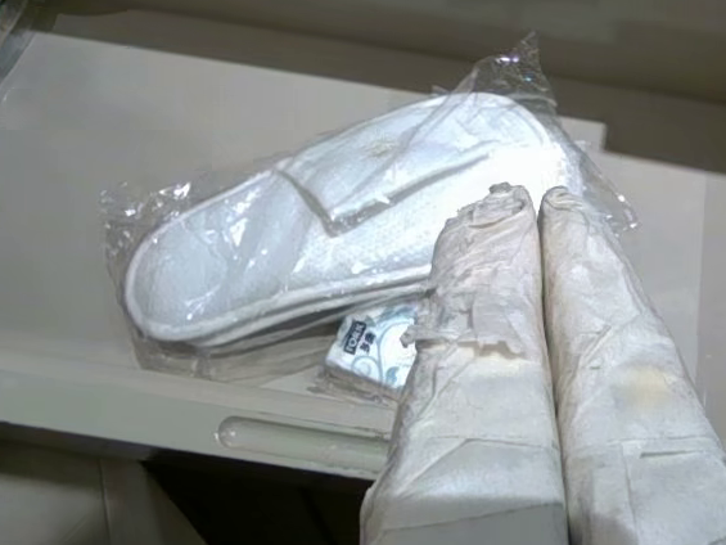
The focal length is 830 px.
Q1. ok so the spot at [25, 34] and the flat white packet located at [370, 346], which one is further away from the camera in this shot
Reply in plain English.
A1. Of the spot at [25, 34] and the flat white packet located at [370, 346], the more distant from the viewpoint is the spot at [25, 34].

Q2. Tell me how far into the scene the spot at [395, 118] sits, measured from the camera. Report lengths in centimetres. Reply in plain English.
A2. The spot at [395, 118] appears at a camera distance of 48.2 cm.

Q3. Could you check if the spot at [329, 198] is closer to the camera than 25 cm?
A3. nope

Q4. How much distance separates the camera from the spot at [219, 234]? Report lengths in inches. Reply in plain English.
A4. In this image, the depth of the spot at [219, 234] is roughly 19.6 in.

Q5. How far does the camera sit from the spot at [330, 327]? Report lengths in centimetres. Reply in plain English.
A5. Along the camera's viewing axis, the spot at [330, 327] is 49.0 cm out.

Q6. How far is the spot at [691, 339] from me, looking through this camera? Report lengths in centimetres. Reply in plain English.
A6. In this image, the depth of the spot at [691, 339] is roughly 49.7 cm.

